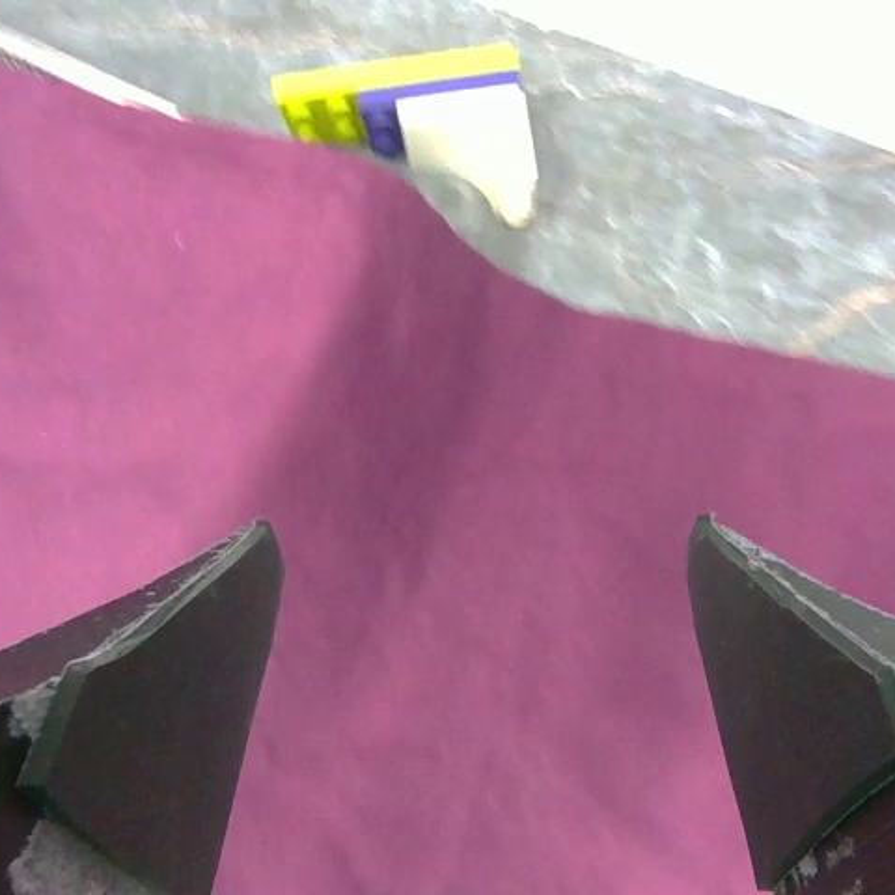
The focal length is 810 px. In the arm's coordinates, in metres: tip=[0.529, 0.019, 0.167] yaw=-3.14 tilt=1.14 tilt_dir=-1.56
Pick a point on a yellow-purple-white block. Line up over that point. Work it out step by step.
Yellow-purple-white block: at (422, 116)
Spot straight below the gripper: (493, 598)
Error right in the picture: about -0.027 m
Error up in the picture: about 0.181 m
Picture right, in the arm's axes = (cos(yaw), sin(yaw)) = (cos(-3.14), sin(-3.14)) = (-1.000, -0.002)
Picture up, in the arm's axes = (-sin(yaw), cos(yaw)) = (0.002, -1.000)
Move = error right * picture right + error up * picture up = -0.027 * (-1.000, -0.002) + 0.181 * (0.002, -1.000) = (0.027, -0.181) m
New position = tip + move = (0.529, 0.019) + (0.027, -0.181) = (0.556, -0.162) m
Length of the move = sqrt(0.027^2 + (-0.181)^2) = 0.183 m
Lined up already (within 0.02 m)? 0.183 >= 0.02, so no
